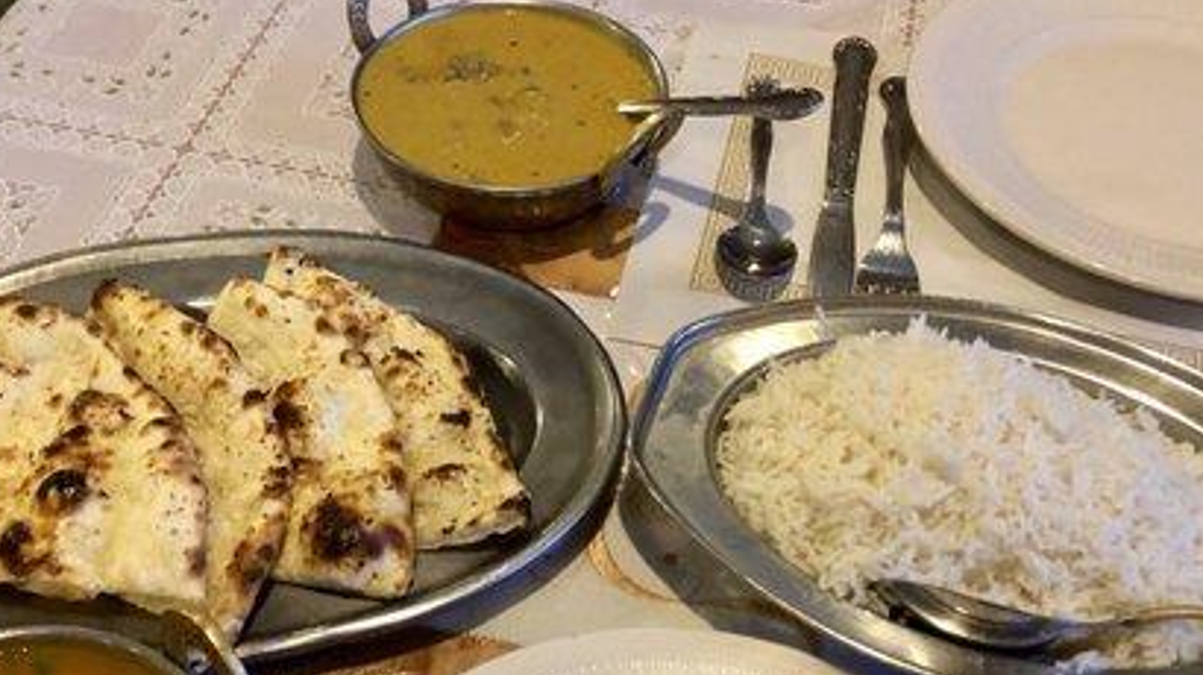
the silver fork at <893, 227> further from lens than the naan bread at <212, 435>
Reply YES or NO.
YES

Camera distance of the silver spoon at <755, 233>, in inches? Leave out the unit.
31.0

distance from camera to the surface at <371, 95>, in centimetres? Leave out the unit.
80.8

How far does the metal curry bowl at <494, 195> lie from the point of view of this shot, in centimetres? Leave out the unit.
75.1

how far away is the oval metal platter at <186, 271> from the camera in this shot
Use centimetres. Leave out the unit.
75.3

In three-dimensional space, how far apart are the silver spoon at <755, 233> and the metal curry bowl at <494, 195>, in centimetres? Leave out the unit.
11.7

